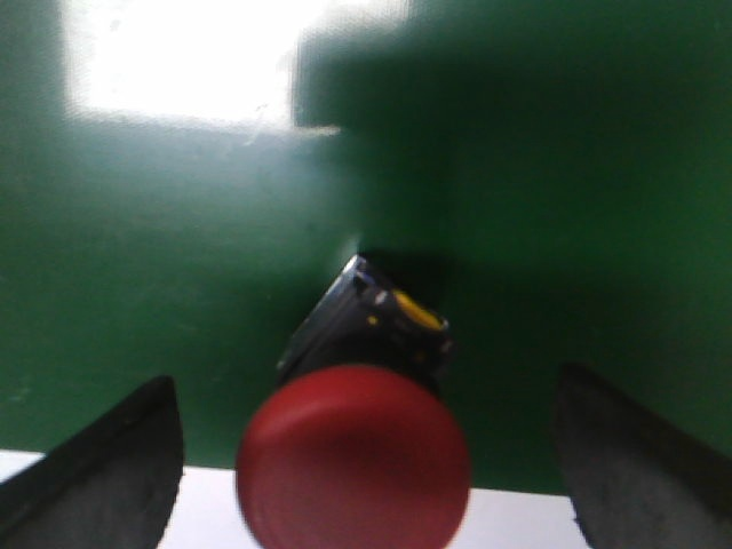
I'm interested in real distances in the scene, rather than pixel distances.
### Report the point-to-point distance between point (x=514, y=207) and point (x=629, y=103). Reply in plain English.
From point (x=514, y=207) to point (x=629, y=103) it is 4cm.

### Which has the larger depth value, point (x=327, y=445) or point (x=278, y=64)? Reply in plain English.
Given point (x=327, y=445) and point (x=278, y=64), the farther one from the lens is point (x=278, y=64).

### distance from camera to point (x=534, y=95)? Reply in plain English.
The photo places point (x=534, y=95) at a depth of 15cm.

